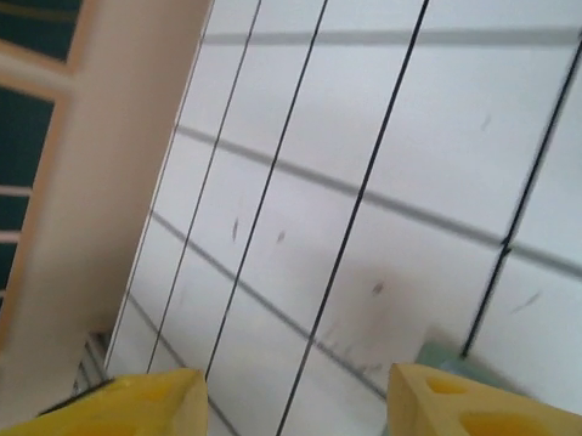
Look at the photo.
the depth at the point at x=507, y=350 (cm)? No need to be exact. 22 cm
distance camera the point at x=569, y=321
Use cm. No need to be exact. 20 cm
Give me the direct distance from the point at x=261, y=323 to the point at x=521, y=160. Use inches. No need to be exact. 8 in
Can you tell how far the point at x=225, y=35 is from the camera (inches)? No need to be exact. 19 in
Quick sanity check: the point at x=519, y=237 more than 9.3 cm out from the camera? Yes
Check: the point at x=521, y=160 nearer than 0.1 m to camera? No
